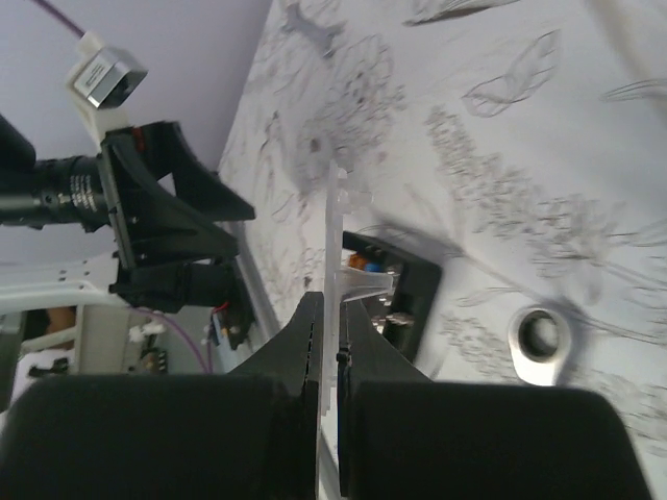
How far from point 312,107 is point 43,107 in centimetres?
50.9

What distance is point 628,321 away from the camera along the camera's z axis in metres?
0.18

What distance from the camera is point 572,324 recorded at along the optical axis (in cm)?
20.3

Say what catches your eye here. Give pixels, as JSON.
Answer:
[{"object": "thin clear plastic cover", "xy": [336, 240]}]

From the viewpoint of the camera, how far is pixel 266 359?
0.08 metres

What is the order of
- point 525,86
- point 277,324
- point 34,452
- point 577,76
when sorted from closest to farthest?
point 34,452
point 577,76
point 525,86
point 277,324

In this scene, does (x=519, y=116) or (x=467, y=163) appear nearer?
(x=519, y=116)

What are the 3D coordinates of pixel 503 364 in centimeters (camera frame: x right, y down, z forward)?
(9.5, 6.3, 23.2)

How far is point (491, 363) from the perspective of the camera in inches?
9.39

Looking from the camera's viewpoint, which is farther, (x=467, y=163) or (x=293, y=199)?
(x=293, y=199)

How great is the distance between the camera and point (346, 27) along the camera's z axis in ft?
1.43

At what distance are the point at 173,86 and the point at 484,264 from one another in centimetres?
66.9

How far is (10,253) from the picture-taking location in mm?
797

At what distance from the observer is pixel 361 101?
1.286 feet

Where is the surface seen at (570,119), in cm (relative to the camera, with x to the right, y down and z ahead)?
(12.6, -7.2, 21.8)

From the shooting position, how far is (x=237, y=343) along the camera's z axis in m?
0.55

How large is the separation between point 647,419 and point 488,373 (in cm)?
7.9

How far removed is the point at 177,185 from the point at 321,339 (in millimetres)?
352
